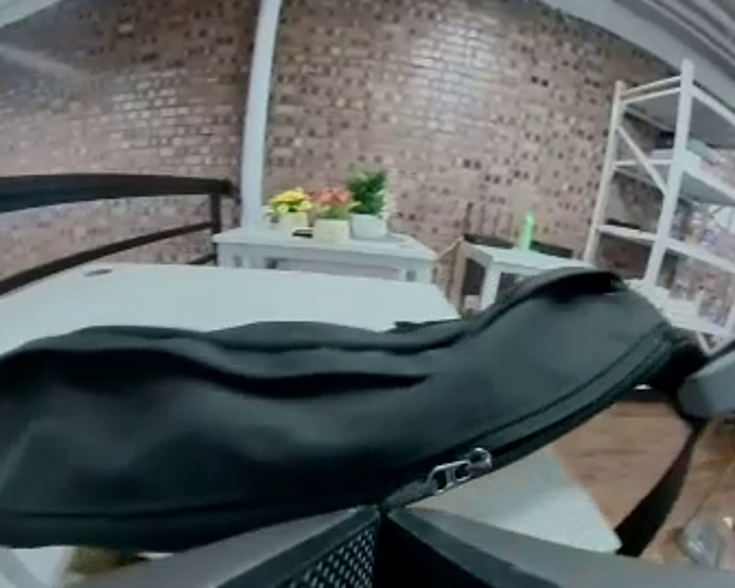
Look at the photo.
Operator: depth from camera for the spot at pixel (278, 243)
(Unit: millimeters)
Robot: 1160 millimeters.
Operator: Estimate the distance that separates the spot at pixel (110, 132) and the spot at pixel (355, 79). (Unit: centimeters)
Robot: 155.7 centimeters.
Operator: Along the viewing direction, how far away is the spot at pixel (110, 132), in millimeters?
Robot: 1775 millimeters.
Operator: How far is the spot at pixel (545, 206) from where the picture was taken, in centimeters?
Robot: 194.7 centimeters.
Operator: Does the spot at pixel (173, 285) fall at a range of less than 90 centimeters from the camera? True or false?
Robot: True.
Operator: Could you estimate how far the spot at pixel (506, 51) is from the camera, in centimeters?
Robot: 170.7 centimeters.
